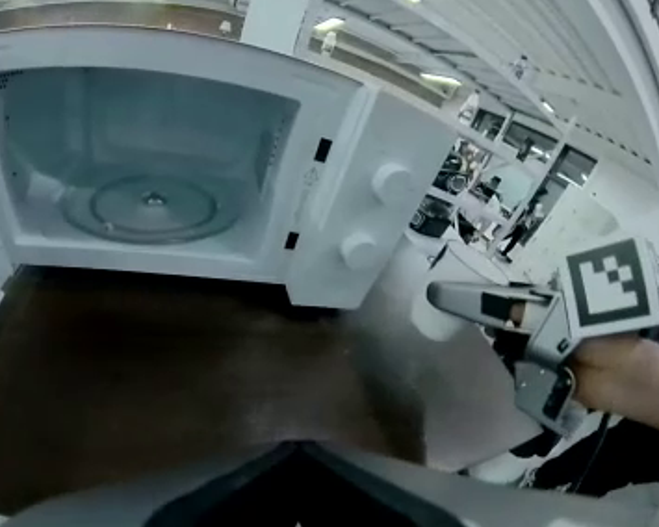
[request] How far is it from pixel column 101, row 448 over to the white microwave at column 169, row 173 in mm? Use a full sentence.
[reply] The segment joining pixel column 101, row 448 and the white microwave at column 169, row 173 has a length of 410 mm.
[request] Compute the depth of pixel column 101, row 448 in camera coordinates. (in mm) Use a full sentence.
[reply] Relative to the camera, pixel column 101, row 448 sits at a depth of 133 mm.
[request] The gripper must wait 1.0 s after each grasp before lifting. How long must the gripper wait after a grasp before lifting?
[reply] 1.0 s
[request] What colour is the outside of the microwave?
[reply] The outside of the microwave is white.
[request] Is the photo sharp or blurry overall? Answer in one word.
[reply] Blurry
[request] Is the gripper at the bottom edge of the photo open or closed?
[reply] I can't tell for sure, because only a dark shape and part of a pale surround show at the bottom edge.
